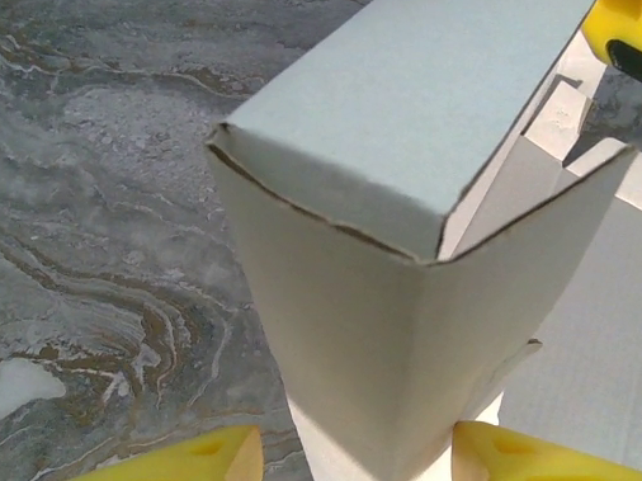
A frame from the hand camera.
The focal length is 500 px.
how far to the paper box seen at (350, 166) from the fingertips
(A) 3 cm
(B) 6 cm
=> (B)
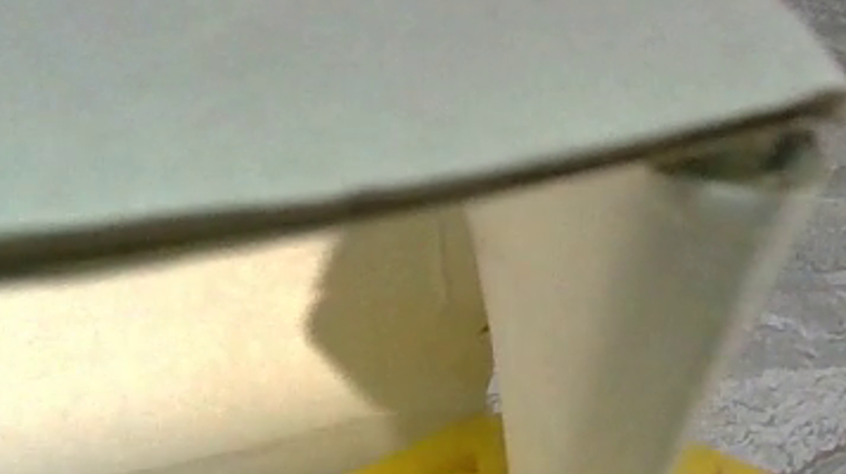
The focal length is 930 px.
how far to the white cardboard paper box seen at (190, 143) from the fingertips
(A) 7 cm
(B) 4 cm
=> (A)
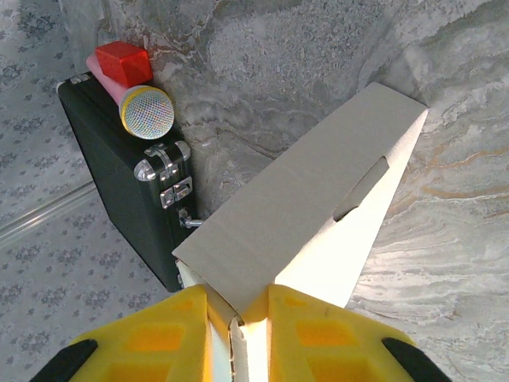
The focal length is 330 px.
how far to the paper box seen at (299, 228) from the fingertips
(A) 3 cm
(B) 4 cm
(C) 6 cm
=> (A)
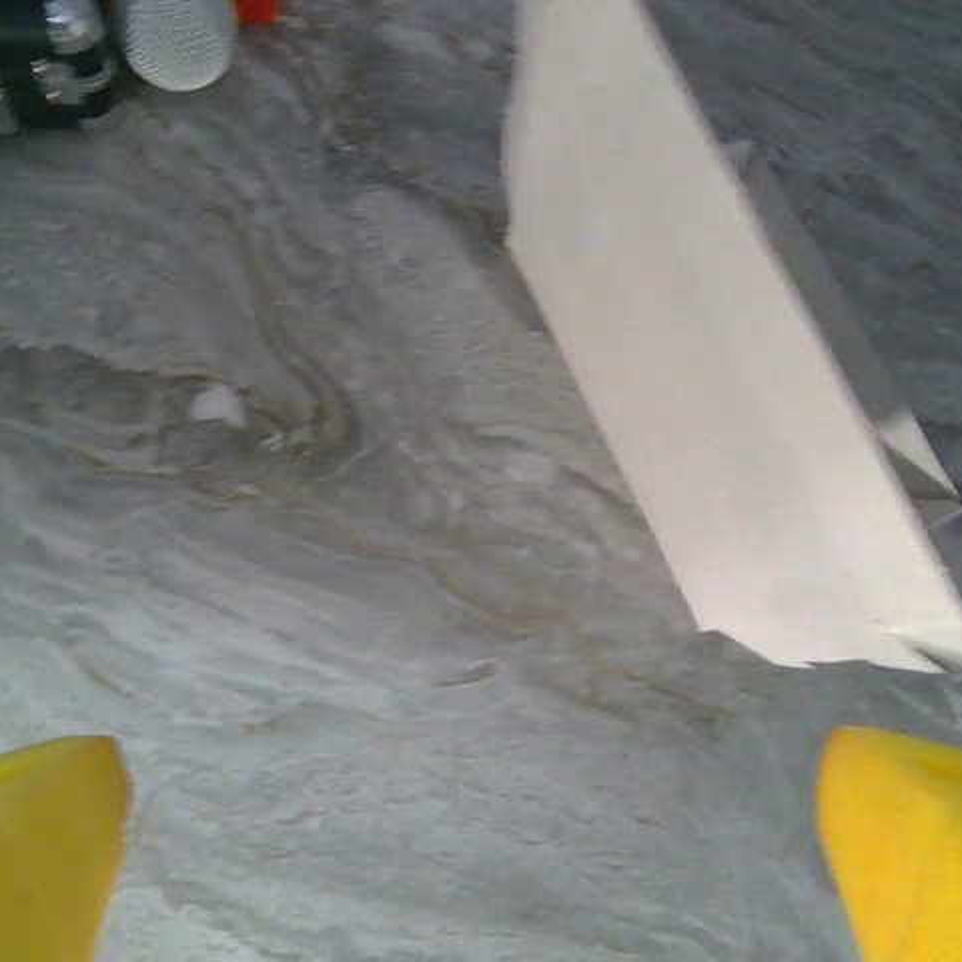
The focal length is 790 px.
how far to the plain white thin-cardboard paper box seen at (770, 449) from the fingertips
(A) 15 cm
(B) 7 cm
=> (A)
